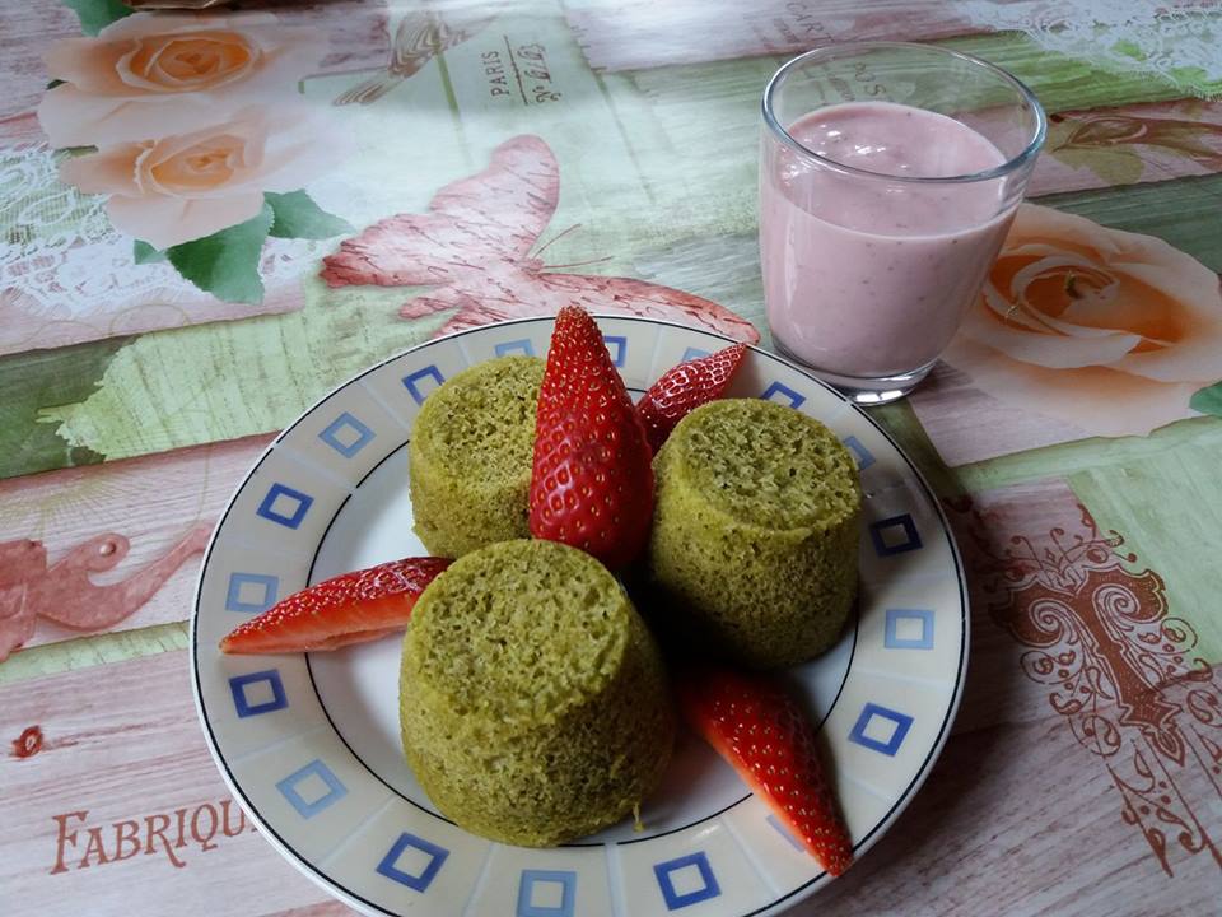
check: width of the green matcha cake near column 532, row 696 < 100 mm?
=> yes
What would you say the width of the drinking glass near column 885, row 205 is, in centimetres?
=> About 7.2 cm, judging by the image.
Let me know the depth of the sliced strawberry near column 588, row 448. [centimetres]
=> Roughly 36.7 cm.
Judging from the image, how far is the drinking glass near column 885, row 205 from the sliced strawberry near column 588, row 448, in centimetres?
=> 11.4 cm
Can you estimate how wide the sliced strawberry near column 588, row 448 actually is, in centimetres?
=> It's about 2.7 cm across.
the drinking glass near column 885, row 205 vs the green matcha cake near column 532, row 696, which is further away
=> The drinking glass is the more distant one.
